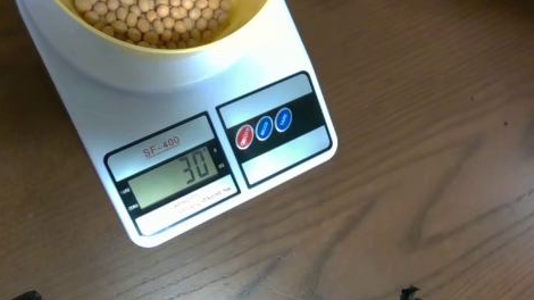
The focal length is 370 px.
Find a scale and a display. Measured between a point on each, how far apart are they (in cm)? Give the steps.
Scale: pixel (203, 125), depth ≈ 22.3 cm
Display: pixel (191, 169), depth ≈ 22.5 cm
Offset across the image ≈ 2.8 cm
Depth offset = 22.5 − 22.3 = 0.2 cm
Straight-line distance = √(offset across the image² + depth offset²) = √(2.8² + 0.2²) = 2.8 cm
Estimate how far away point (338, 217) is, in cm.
26.8
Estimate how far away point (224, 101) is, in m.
0.226
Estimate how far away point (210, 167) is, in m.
0.228
